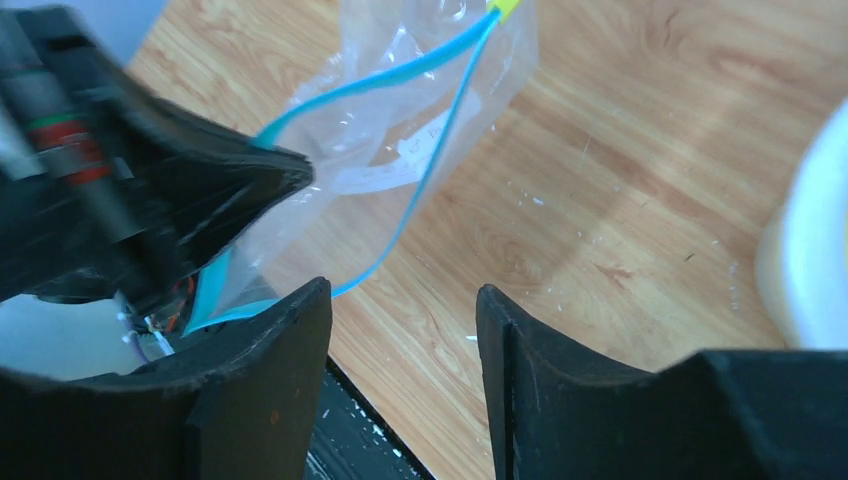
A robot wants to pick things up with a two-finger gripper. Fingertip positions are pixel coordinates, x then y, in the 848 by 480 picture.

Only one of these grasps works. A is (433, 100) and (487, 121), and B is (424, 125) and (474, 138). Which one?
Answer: B

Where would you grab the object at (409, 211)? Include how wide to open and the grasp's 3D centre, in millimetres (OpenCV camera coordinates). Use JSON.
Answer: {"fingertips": [[412, 145], [463, 171]], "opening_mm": 52, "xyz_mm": [14, -65, 354]}

